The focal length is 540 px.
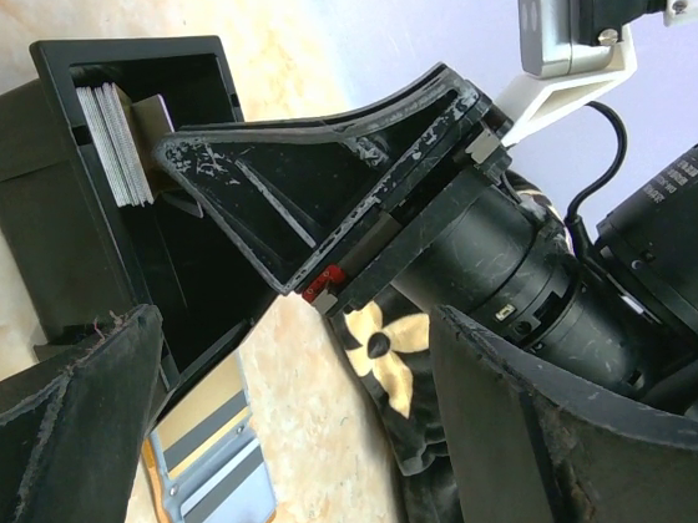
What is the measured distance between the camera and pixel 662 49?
56.6 centimetres

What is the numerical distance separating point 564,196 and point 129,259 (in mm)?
669

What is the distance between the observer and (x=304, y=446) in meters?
0.460

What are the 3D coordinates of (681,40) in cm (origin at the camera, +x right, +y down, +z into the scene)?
(32.5, -21.8, 55.6)

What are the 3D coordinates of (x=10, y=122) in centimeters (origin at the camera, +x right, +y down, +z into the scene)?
(-13.5, -5.5, 19.9)

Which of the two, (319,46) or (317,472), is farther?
(319,46)

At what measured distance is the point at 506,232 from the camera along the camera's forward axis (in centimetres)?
20.3

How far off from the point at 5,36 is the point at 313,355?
13.64 inches

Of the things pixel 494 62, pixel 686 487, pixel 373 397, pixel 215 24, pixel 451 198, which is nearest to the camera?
pixel 686 487

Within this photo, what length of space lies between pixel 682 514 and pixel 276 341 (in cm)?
39.5

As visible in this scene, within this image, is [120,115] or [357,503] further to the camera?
[357,503]

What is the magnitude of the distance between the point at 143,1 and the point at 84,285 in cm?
21.8

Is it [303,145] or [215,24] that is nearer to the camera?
[303,145]

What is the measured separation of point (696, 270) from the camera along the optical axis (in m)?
0.193

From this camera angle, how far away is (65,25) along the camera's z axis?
27.6cm

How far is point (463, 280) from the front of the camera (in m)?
0.203

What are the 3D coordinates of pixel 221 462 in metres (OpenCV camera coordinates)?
(-0.082, 0.129, 0.341)

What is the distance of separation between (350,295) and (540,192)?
1.910ft

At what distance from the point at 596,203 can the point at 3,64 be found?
27.38 inches

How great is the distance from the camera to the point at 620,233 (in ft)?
0.677

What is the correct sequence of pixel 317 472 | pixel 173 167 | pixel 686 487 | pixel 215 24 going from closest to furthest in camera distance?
pixel 686 487, pixel 173 167, pixel 215 24, pixel 317 472

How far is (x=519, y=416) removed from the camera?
0.093 meters

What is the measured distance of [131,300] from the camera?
202 mm
